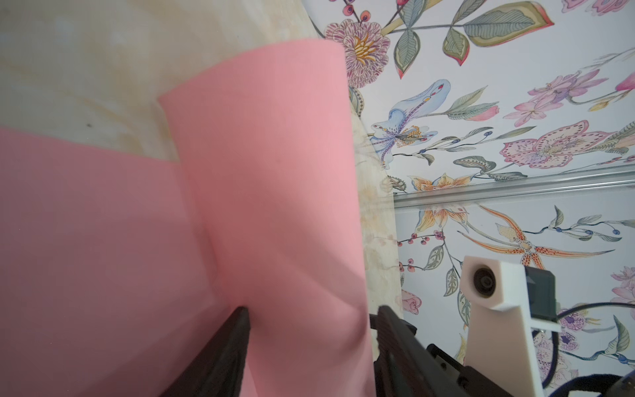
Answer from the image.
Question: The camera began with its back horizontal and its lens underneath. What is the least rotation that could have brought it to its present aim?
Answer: 63 degrees

